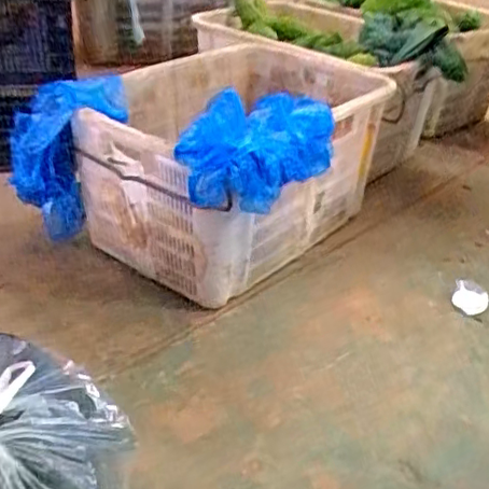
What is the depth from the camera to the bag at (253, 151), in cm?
116.6
